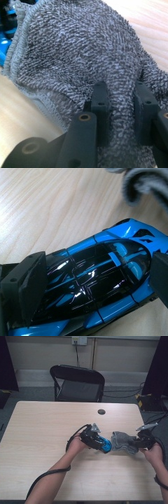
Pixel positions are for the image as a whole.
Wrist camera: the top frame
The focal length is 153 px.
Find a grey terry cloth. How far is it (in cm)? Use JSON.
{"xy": [79, 59], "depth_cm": 10.4}
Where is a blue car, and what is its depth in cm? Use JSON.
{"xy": [1, 49], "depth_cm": 15.0}
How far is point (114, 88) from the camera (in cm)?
9.0
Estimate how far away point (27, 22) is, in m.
0.102
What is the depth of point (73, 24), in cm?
11.0
